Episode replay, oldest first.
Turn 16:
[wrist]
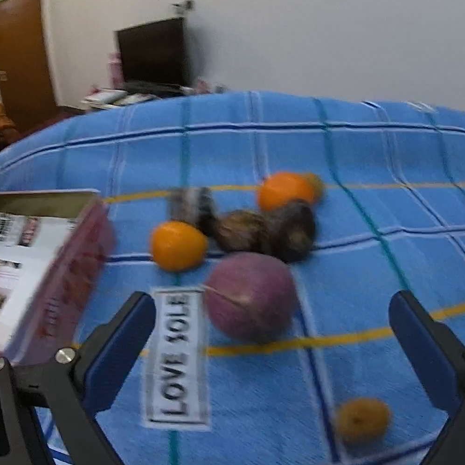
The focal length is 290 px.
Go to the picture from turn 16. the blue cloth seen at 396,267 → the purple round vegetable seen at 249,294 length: 12.2 centimeters
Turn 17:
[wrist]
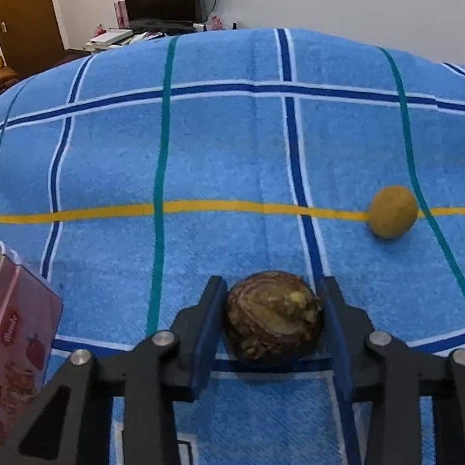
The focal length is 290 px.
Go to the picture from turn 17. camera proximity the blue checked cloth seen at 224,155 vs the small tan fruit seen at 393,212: the small tan fruit
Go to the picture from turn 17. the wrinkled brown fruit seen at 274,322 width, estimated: 3.6 centimeters
